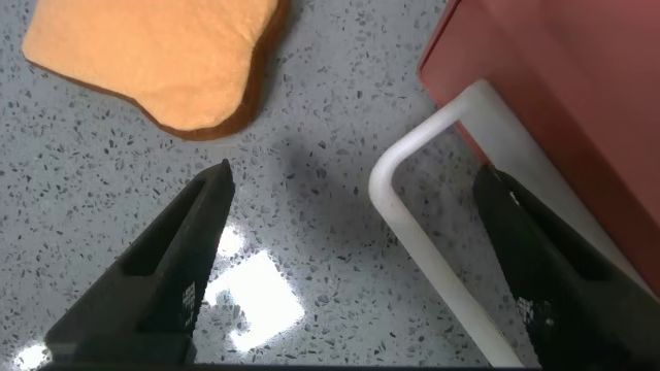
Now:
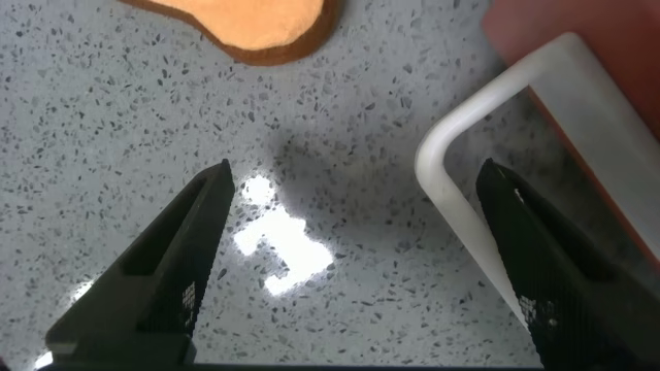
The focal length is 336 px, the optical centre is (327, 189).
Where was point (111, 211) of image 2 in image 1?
[49, 269]
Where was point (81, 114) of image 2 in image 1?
[29, 178]
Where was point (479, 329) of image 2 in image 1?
out of view
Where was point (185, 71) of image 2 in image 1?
[130, 142]
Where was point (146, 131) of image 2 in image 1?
[90, 194]
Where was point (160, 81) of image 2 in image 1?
[106, 150]
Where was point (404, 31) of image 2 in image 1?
[318, 114]
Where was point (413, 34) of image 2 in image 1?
[325, 117]
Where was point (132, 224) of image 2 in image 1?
[69, 282]
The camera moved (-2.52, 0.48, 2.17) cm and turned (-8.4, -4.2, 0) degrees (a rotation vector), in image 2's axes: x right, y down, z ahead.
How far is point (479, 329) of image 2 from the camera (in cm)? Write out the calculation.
In image 1: out of view, so can't triangulate
Depth by eye ≈ 15.6 cm
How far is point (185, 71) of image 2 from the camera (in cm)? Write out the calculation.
In image 1: (130, 142)
Lens distortion: small
Without the rotation = (130, 142) rotated by (8.4, 4.2, 0) degrees = (156, 93)
Shift in x = 156 - 185 = -29 px
Pixels from centre = 156 - 327 = -171 px
Depth = (focal length · move right - pixels from centre · move ahead) / shift = (336 · (-2.52) - (-171) · 2.17) / (-29) = (-846.72 - (-371.07)) / (-29) = -475.65 / (-29) = 16.4 cm
